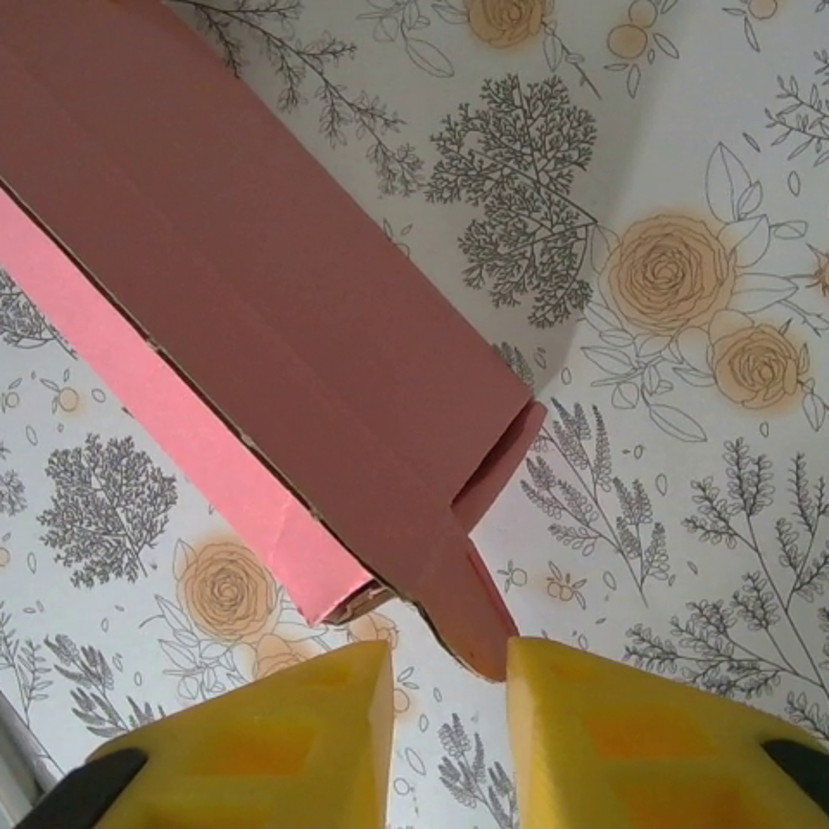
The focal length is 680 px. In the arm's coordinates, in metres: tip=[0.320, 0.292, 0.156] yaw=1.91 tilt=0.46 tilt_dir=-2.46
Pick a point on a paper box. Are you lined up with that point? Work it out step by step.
Paper box: at (63, 104)
Where the gripper would land: (514, 514)
Gap right in the picture ≈ -0.060 m
Gap up in the picture ≈ 0.086 m
Picture right, in the arm's axes = (cos(yaw), sin(yaw)) = (cos(1.91), sin(1.91)) = (-0.333, 0.943)
Picture up, in the arm's axes = (-sin(yaw), cos(yaw)) = (-0.943, -0.333)
Move = gap right × picture right + gap up × picture up = -0.060 × (-0.333, 0.943) + 0.086 × (-0.943, -0.333) = (-0.061, -0.085) m
New position = tip + move = (0.320, 0.292) + (-0.061, -0.085) = (0.259, 0.207) m
Distance to move = √((-0.061)² + (-0.085)²) = 0.105 m
Lined up (within 0.02 m)? 0.105 ≥ 0.02, so no
